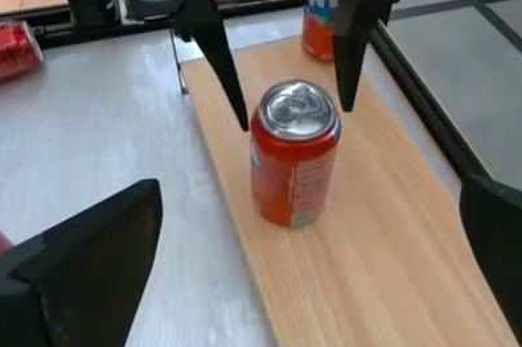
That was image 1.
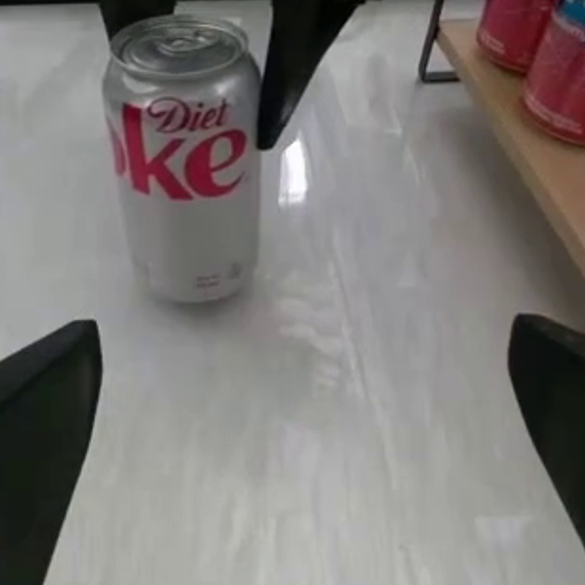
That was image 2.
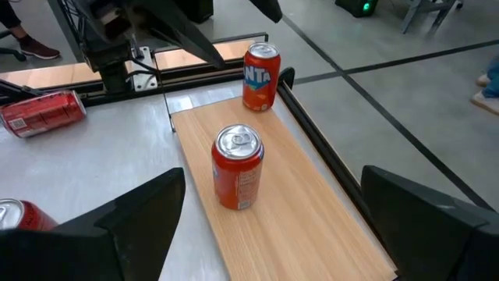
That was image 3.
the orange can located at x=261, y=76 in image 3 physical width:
6.0 cm.
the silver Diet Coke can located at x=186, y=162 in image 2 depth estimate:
24.0 cm.
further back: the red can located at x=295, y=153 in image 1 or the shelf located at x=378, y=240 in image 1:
The shelf.
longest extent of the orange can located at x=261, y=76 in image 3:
12.6 cm.
